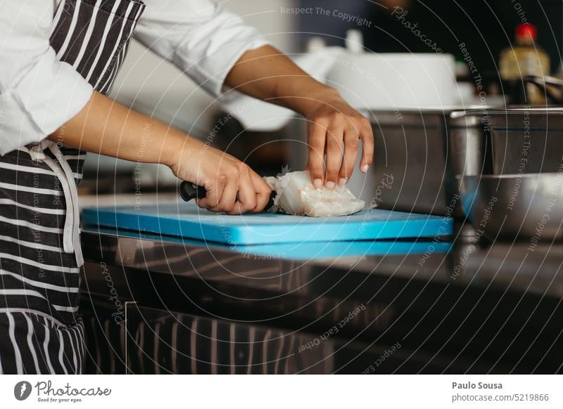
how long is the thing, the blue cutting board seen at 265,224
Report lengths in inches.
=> I make the blue cutting board seen at 265,224 about 18.9in.
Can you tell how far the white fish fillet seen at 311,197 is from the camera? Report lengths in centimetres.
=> That's 147.0cm.
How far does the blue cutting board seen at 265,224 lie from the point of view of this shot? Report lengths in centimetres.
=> Roughly 136.9cm.
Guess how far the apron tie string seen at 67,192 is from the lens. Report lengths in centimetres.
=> Close to 141.8cm.
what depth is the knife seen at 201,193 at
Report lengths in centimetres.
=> Roughly 144.6cm.
